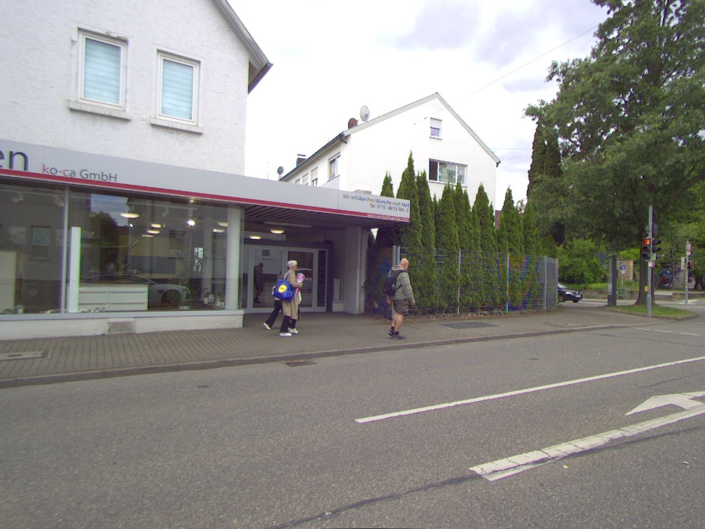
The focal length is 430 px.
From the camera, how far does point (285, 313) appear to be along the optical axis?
31.7 ft

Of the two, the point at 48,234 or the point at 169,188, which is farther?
the point at 48,234

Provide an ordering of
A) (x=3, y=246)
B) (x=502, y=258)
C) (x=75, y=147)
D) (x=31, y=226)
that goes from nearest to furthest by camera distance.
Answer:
(x=75, y=147) → (x=3, y=246) → (x=31, y=226) → (x=502, y=258)

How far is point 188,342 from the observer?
8441 mm

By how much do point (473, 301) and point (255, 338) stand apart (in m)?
8.18

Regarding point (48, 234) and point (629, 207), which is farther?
point (629, 207)

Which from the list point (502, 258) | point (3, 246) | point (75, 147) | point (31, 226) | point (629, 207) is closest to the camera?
point (75, 147)

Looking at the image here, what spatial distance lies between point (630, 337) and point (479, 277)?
17.4 feet

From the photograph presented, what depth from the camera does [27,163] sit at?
8197mm

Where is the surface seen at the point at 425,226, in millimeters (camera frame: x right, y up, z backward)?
(2301, 1147, -13456)

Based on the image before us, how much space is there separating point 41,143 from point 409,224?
8.97m

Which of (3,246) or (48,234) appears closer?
(3,246)

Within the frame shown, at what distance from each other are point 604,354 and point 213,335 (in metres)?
7.76

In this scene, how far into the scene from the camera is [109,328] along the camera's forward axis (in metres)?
9.24

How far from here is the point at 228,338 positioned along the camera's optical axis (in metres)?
8.86

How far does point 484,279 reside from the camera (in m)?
14.8

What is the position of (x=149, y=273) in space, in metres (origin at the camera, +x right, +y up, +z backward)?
(-8.00, -0.33, -17.57)

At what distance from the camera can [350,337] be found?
9.36 meters

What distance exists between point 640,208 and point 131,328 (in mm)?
20420

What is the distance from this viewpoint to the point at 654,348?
28.0ft

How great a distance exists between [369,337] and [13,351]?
6281 millimetres

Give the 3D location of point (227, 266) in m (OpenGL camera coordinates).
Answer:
(-2.97, -0.03, -10.53)

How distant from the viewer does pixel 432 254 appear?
13913mm
